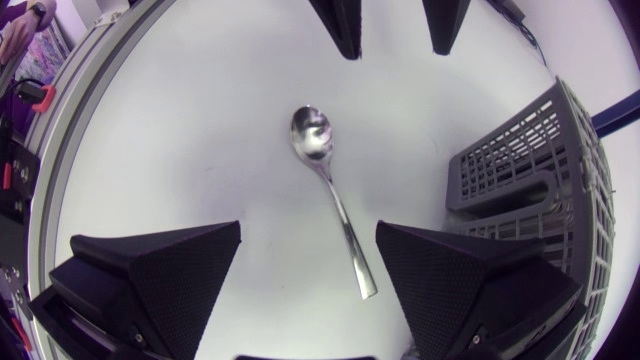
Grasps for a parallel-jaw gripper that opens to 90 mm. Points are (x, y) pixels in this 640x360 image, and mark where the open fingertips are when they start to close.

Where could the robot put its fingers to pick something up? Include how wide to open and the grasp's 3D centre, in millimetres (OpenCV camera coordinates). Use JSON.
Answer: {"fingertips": [[277, 152], [343, 134]], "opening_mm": 47, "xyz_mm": [0, -17, 149]}

